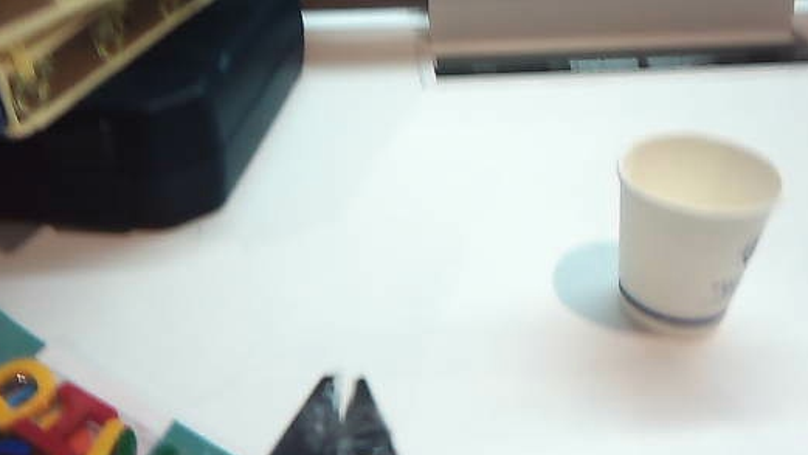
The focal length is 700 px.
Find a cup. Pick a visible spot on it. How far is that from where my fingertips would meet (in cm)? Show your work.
Where the fingertips would meet: pixel (341, 407), depth ≈ 9.5 cm
Cup: pixel (698, 193), depth ≈ 36.5 cm
Forward = object depth − fingertip depth = 36.5 − 9.5 = 27.0 cm
Right of the fingertips ≈ 15.8 cm
Down from the fingertips ≈ -0.2 cm
Distance = √(forward² + right² + down²) = √(27.0² + 15.8² + (-0.2)²) = 31.3 cm
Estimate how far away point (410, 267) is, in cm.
40.2
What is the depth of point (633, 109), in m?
0.57
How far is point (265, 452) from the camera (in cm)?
29.9
